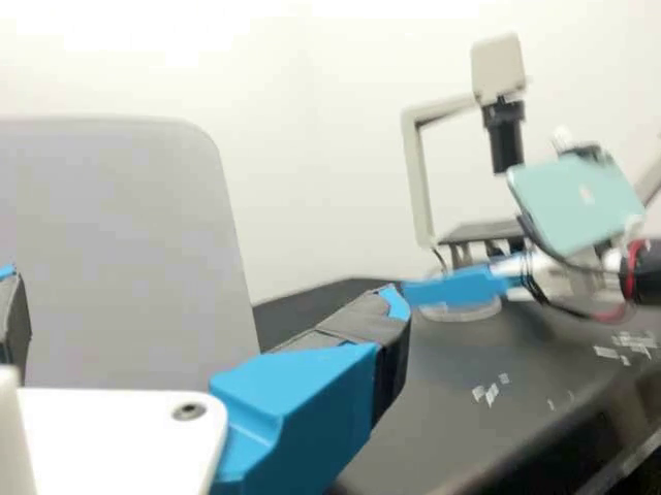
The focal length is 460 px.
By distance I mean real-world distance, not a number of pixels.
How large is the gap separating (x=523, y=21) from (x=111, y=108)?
77.8 centimetres

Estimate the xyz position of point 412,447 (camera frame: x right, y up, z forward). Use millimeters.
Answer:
(41, -97, 229)

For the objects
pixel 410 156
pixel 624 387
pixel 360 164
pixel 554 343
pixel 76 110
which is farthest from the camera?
pixel 360 164

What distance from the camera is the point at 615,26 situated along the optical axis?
71.9cm

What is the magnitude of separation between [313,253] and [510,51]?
0.787 metres

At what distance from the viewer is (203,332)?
40.6 cm

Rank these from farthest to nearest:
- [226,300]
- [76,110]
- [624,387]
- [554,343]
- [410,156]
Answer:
[76,110] → [410,156] → [226,300] → [554,343] → [624,387]

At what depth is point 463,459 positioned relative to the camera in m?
0.210

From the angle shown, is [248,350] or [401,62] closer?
[248,350]

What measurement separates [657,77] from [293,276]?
81.4 cm

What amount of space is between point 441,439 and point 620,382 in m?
0.112

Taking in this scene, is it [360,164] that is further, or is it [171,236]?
[360,164]

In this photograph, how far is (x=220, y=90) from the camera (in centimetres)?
105.9

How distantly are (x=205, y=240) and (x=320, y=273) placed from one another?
82.3 cm

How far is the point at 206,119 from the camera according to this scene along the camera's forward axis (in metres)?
1.035

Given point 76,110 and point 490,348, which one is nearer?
point 490,348

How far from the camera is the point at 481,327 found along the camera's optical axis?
15.05 inches

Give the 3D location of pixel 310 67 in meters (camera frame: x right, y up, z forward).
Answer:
(-0.046, 0.476, 1.214)

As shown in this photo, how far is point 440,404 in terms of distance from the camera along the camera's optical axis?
26.4 cm

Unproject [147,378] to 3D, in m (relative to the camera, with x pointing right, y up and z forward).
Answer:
(-0.144, -0.104, 0.372)

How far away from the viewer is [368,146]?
1121 millimetres

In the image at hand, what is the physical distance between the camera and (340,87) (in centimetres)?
115.0

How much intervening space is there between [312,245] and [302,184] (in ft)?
0.538
